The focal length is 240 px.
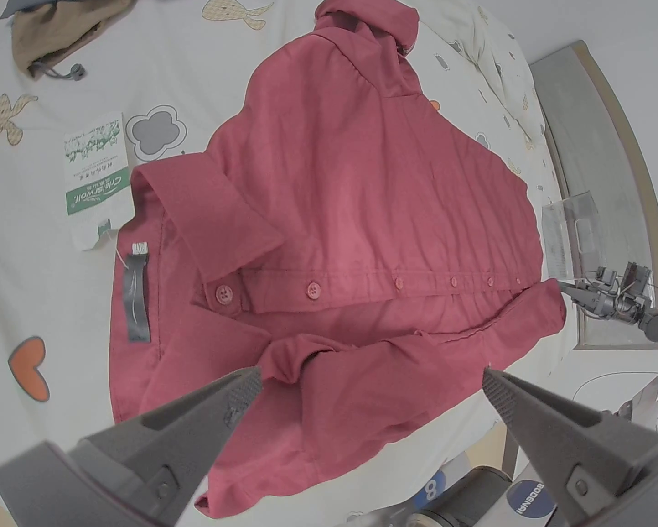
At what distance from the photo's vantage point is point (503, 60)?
396 millimetres

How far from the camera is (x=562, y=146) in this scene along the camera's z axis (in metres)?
0.701

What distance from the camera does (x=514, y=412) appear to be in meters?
0.058

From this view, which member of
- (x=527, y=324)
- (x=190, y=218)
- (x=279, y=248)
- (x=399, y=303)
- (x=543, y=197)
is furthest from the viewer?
(x=543, y=197)

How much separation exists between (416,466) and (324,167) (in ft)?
1.069

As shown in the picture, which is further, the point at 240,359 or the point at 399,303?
the point at 399,303

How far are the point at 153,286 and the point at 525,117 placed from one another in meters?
0.875

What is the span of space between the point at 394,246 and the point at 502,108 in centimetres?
63.3

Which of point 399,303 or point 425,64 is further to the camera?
point 425,64

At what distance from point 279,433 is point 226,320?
0.072 meters

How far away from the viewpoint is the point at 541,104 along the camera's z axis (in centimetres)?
75.8

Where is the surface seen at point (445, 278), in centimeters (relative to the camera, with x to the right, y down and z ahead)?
(13.3, 1.8, 25.1)

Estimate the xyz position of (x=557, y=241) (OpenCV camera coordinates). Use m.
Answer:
(0.588, -0.055, 0.439)

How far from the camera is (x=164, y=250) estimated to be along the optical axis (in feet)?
0.444

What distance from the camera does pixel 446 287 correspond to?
0.249 metres

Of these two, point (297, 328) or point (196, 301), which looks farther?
point (297, 328)

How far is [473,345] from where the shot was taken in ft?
0.791

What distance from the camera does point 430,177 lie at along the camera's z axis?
10.32 inches

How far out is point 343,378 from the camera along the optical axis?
5.25 inches

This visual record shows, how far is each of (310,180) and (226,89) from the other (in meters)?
0.114

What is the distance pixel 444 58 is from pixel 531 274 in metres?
0.495

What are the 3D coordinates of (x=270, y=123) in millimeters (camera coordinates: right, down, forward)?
(-41, -92, 143)

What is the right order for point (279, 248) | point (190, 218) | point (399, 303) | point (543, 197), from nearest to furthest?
point (190, 218) < point (279, 248) < point (399, 303) < point (543, 197)
